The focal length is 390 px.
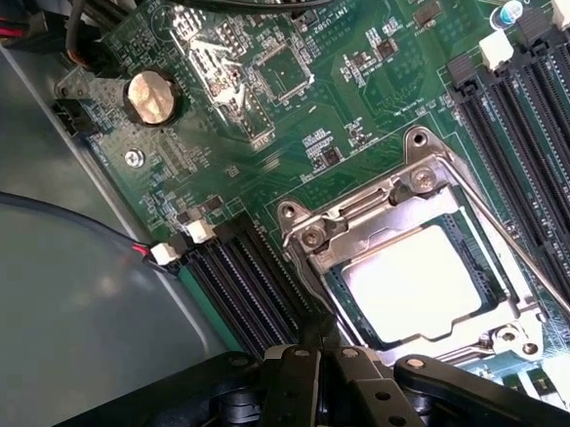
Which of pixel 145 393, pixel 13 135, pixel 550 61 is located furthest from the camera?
pixel 13 135

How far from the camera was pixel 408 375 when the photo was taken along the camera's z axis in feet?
0.317

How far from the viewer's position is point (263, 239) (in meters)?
0.163

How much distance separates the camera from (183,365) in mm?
160

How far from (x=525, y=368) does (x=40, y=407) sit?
174 mm

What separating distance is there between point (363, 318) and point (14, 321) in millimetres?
122

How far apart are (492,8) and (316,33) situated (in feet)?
0.185

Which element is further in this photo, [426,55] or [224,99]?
[224,99]

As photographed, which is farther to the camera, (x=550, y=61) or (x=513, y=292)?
(x=513, y=292)

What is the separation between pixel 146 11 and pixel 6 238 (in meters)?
0.096

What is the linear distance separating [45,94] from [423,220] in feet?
0.531

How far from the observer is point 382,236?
0.472 ft

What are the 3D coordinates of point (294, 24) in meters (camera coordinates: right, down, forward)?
(0.003, -0.067, 0.137)

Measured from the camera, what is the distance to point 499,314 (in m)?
0.143

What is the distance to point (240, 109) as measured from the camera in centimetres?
15.0

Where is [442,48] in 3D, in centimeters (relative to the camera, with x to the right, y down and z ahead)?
(5.3, -5.5, 12.8)

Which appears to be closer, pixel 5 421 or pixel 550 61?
pixel 5 421

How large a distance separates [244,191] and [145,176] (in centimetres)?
4.5

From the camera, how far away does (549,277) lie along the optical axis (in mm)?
137

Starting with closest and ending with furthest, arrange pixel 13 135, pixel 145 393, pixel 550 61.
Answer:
pixel 145 393
pixel 550 61
pixel 13 135

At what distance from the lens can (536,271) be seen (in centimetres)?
13.9

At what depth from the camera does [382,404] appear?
0.080m

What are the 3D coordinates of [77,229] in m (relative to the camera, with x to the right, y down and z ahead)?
(-0.080, 0.006, 0.147)
